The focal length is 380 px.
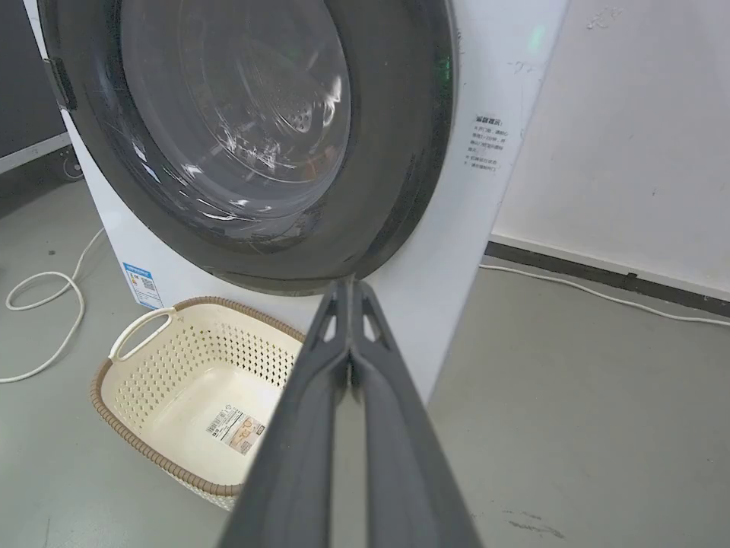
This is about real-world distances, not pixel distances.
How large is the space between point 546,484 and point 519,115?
0.54m

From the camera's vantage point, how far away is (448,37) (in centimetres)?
26.9

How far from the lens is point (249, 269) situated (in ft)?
1.58

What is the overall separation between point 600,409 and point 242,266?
2.196ft

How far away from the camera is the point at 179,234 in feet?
1.63

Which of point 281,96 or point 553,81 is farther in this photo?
point 553,81

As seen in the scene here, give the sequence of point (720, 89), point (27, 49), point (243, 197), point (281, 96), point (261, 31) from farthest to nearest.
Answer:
point (27, 49), point (720, 89), point (243, 197), point (281, 96), point (261, 31)

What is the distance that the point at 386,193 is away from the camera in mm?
355

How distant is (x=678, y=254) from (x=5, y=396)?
1379mm

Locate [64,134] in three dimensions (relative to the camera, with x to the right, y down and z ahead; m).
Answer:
(-0.920, -0.428, 1.052)

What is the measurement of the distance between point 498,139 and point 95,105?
472 millimetres

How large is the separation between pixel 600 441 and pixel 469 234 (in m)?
0.50

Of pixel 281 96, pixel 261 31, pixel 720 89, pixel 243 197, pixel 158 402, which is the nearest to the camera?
pixel 261 31

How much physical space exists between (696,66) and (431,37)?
69.4 cm

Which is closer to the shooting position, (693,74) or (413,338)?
(413,338)

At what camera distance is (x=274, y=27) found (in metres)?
0.36

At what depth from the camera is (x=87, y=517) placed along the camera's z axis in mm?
472

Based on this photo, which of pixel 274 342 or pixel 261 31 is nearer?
pixel 261 31

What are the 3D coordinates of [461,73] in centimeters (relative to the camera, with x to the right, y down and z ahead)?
(8.0, -16.7, 31.2)

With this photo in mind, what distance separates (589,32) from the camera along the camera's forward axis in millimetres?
684

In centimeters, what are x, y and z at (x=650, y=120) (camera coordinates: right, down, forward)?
(54.9, -29.5, 73.0)

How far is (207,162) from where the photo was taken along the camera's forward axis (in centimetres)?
49.8

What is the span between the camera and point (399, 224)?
1.183ft
